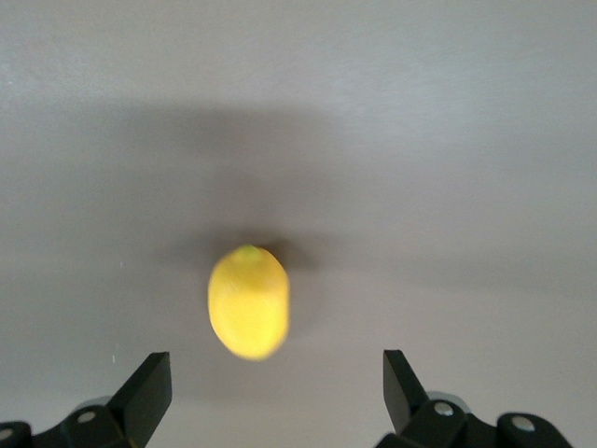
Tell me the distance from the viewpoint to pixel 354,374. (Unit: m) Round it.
Approximately 0.33 m.
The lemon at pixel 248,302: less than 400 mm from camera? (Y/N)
Y.
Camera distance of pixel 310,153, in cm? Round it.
Approximately 27 cm.
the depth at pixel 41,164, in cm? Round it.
Approximately 28 cm.
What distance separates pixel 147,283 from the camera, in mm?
Approximately 310 mm.
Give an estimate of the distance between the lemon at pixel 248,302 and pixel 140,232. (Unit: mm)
Approximately 117 mm.
